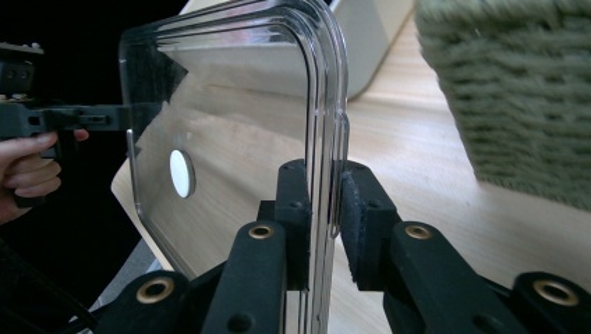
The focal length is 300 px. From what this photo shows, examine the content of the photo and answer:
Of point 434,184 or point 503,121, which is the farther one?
point 434,184

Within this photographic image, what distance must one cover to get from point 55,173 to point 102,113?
88 millimetres

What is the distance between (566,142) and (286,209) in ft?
0.327

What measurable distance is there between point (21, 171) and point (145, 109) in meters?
0.133

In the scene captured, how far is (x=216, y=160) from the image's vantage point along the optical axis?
0.760 feet

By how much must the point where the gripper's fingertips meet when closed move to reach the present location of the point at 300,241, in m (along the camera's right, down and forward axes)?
(-0.007, 0.011, -0.033)

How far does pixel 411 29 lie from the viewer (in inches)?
9.87

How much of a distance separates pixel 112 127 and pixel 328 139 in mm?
287

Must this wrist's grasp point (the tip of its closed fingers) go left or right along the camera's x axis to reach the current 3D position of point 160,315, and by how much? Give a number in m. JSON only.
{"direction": "left", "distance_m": 0.033}

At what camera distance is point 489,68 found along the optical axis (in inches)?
3.50

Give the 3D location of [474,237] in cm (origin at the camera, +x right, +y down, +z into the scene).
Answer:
(9.3, 3.6, 15.6)

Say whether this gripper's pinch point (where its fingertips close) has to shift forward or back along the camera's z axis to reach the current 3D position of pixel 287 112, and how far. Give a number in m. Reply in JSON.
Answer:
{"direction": "forward", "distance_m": 0.052}

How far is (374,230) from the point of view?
0.257ft

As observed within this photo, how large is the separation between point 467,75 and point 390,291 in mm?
71

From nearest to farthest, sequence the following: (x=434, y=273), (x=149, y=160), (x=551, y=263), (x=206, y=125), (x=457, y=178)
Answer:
(x=434, y=273) < (x=551, y=263) < (x=457, y=178) < (x=206, y=125) < (x=149, y=160)

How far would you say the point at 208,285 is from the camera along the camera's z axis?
0.220ft

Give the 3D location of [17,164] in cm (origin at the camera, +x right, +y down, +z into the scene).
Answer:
(-26.6, -0.3, 28.9)

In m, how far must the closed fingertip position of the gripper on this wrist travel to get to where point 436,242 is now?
0.051

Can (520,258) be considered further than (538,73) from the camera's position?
Yes

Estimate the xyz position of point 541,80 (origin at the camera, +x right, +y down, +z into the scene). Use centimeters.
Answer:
(6.9, -2.4, 8.3)

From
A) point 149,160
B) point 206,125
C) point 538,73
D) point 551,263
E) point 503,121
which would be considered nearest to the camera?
point 538,73

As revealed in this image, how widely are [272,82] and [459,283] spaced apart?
0.454 ft

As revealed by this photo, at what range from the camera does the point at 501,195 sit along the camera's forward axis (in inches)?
6.21

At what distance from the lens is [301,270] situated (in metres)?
0.081

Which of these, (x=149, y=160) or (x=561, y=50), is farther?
(x=149, y=160)

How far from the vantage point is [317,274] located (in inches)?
3.87

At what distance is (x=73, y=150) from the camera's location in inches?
12.12
